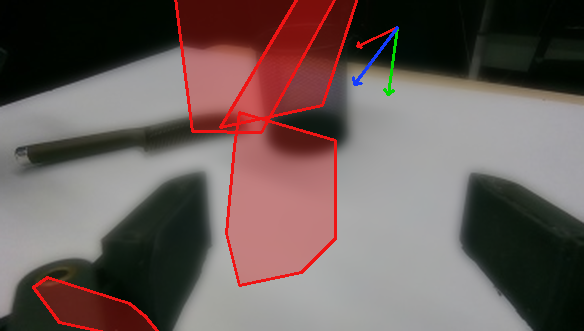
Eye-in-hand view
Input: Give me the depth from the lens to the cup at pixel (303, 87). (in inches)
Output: 11.3
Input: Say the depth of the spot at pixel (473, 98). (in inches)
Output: 15.5
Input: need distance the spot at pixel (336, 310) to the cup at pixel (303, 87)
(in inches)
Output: 6.9
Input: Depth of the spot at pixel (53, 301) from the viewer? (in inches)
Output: 2.2
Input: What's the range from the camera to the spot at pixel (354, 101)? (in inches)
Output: 16.3
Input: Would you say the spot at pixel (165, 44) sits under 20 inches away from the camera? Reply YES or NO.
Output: NO
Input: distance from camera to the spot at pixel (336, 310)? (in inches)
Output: 7.6
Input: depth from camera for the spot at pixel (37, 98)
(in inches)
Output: 19.5
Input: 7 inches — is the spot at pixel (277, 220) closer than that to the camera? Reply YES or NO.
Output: NO
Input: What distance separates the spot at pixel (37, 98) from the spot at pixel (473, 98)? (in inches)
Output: 22.6
